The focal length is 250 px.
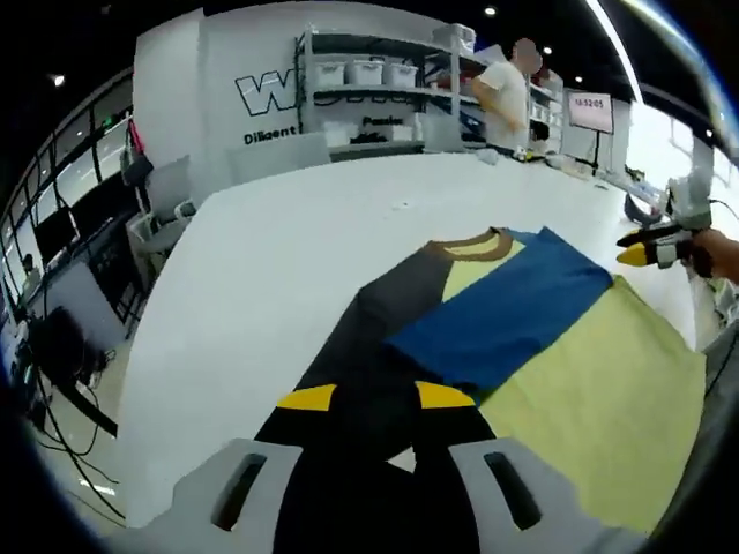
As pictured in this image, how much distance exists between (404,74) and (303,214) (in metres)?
2.213

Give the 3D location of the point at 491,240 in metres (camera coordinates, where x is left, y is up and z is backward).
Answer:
(-0.168, 0.052, -0.323)

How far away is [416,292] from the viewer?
0.240 meters

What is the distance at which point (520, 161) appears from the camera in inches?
42.22

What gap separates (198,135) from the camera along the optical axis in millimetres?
1477

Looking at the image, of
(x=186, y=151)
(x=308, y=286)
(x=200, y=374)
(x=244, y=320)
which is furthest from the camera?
(x=186, y=151)

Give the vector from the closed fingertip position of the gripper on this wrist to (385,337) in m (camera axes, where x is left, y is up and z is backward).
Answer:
(-0.011, 0.001, -0.071)

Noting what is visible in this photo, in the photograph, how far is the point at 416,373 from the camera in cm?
16.6

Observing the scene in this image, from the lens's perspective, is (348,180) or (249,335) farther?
(348,180)

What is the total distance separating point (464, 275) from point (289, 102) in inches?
101.18

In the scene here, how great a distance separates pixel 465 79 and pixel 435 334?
352.3 centimetres

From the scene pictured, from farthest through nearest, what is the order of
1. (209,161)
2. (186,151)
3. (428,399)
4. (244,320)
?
(209,161)
(186,151)
(244,320)
(428,399)

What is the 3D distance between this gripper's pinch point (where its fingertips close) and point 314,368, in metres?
0.064

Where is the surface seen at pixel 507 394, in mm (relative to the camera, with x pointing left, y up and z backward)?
(-97, -86, -146)

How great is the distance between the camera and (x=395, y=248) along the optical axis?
32.3cm

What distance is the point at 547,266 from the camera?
26.3 centimetres

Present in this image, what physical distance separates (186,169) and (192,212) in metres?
0.395

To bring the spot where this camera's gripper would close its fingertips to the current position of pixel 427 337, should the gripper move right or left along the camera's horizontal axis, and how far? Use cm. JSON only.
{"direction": "right", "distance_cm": 4.5}

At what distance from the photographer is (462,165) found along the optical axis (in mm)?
815

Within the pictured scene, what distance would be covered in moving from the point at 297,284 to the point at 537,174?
1047 millimetres

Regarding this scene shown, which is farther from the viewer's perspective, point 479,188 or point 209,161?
point 209,161

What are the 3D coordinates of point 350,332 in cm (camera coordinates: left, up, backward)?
(2.0, -4.6, -19.8)

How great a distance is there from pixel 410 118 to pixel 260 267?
2545mm

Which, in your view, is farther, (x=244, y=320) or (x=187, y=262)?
(x=187, y=262)

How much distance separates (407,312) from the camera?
21.8cm

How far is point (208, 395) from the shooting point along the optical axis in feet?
0.499

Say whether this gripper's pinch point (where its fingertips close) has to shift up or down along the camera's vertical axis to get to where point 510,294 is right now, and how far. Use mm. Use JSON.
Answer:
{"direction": "up", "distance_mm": 32}
